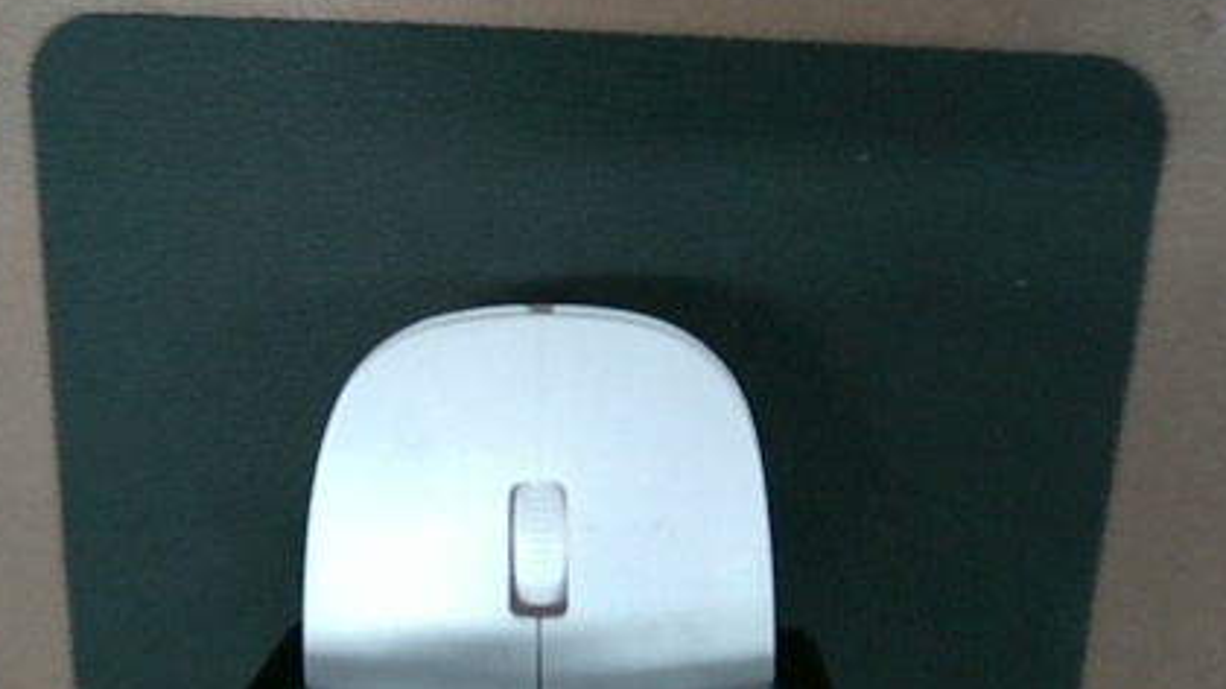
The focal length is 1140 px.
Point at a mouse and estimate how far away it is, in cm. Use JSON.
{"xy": [541, 623], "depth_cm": 14.2}
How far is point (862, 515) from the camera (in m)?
0.179
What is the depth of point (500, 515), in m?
0.142
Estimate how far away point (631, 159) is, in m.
0.167
